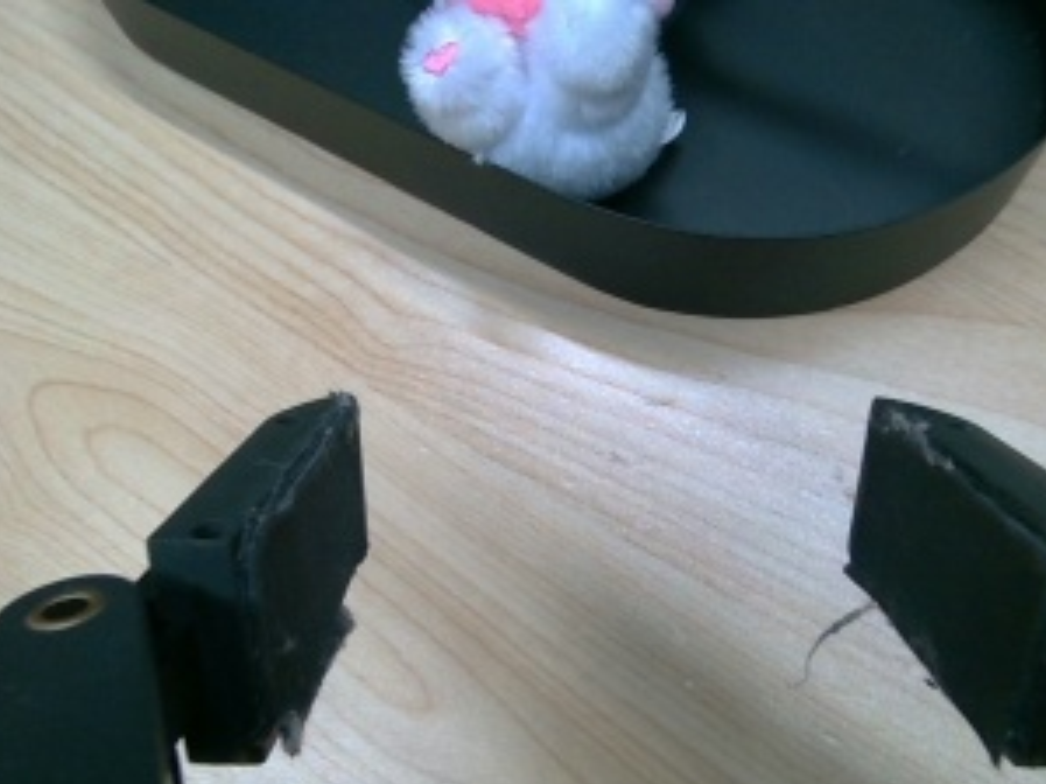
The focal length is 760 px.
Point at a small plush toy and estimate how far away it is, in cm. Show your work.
Position in the image: (536, 75)
Endpoints: (411, 99), (669, 99)
Size in pixels = 669 - 411 = 258 px
Real size: about 5.4 cm
Distance = focal length * real size / size in pixels = 760 * 5.4 / 258 = 15.9 cm
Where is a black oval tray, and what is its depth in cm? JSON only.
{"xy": [876, 110], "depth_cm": 18.8}
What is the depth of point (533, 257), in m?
0.182
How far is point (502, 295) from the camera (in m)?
0.180
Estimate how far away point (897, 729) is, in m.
0.134
